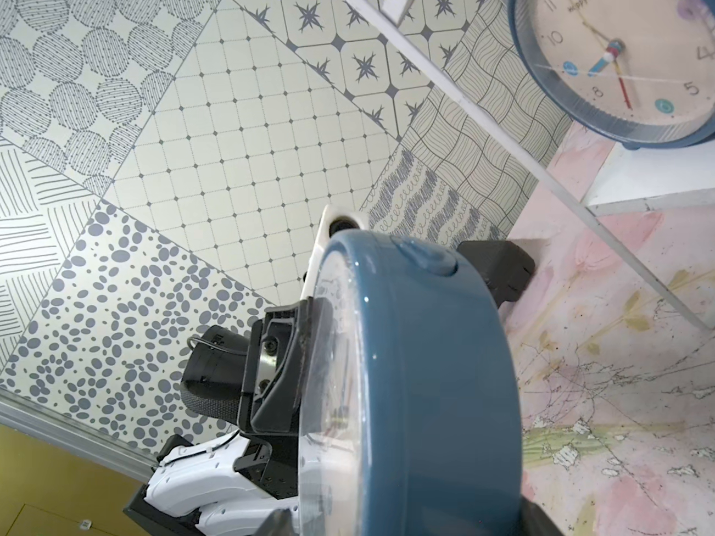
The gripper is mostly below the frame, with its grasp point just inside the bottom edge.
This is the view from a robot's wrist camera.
**What move do the gripper fingers need, in their own frame, to reach the blue alarm clock at pixel column 652, row 64 (m)?**
0.119 right, 0.109 up, 0.146 forward

